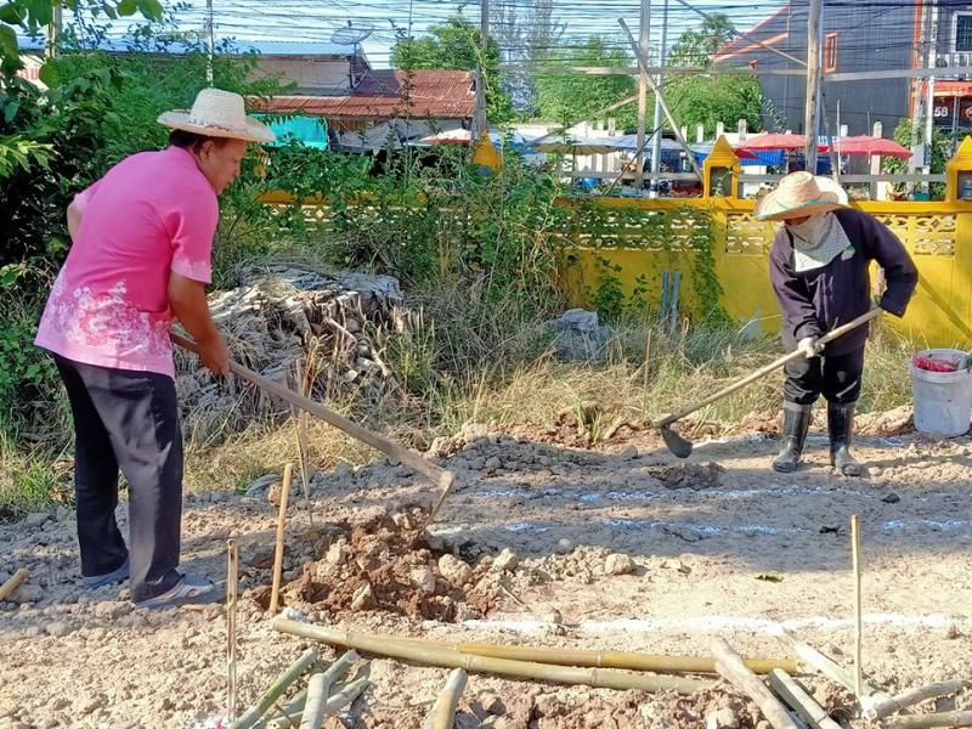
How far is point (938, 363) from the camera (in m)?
6.770
